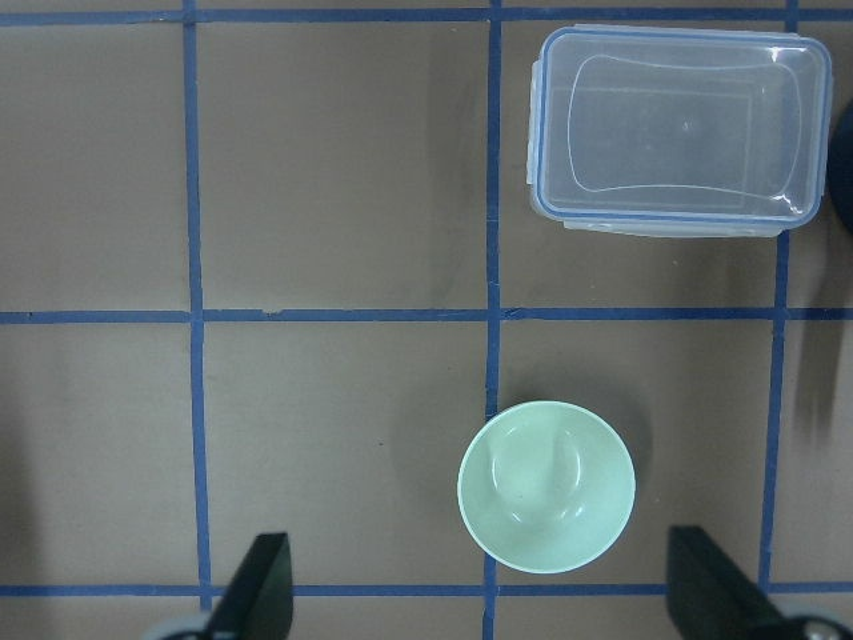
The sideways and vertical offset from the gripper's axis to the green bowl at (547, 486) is 86 millimeters right and 122 millimeters down.
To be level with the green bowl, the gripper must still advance 352 millimeters.
